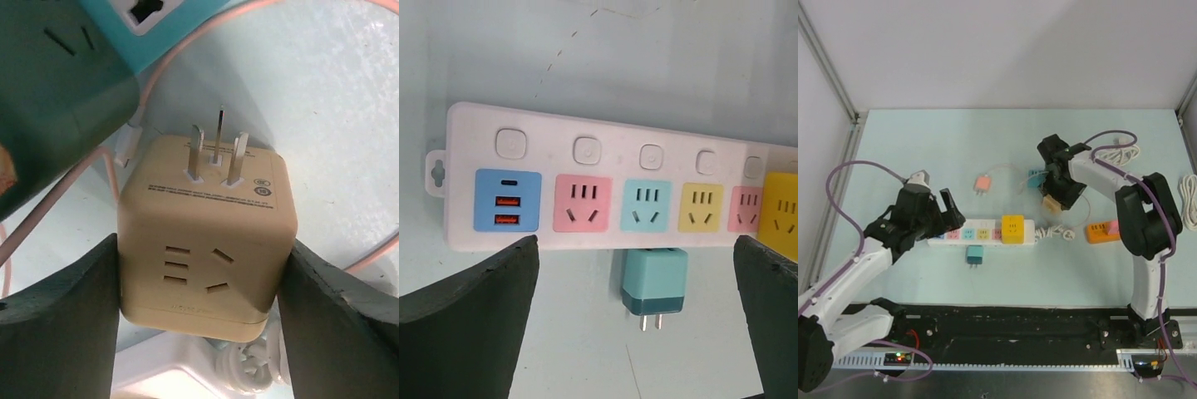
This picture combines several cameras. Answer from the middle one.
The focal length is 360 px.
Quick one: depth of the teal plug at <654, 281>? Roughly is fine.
0.24 m
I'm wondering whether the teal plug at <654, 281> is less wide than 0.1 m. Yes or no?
yes
